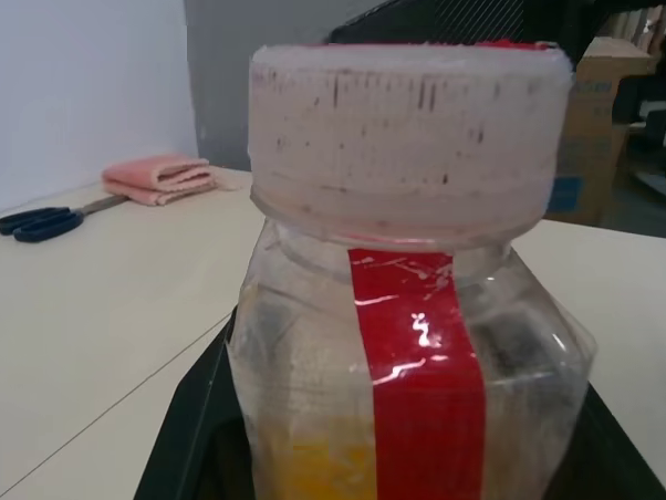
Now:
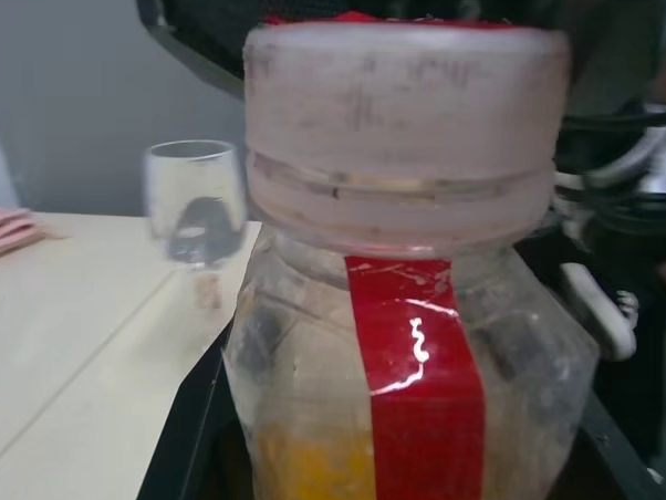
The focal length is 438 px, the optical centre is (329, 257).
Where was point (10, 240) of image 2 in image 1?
[189, 185]
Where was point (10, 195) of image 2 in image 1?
[195, 146]
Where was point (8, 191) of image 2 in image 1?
[193, 142]
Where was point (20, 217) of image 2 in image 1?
[200, 166]
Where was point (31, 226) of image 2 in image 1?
[207, 175]
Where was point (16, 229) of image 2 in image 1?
[195, 176]
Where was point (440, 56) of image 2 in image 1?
moved
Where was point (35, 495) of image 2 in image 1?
hidden
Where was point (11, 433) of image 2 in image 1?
[168, 356]
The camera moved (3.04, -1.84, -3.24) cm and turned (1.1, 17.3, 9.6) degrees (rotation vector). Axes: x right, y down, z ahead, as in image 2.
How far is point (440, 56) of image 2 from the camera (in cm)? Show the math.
Same point in image 1: it moved, so can't triangulate
Depth by eye ≈ 4.9 cm
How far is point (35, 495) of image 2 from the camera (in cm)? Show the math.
Same point in image 1: hidden, so can't triangulate
Depth by eye ≈ 24.5 cm
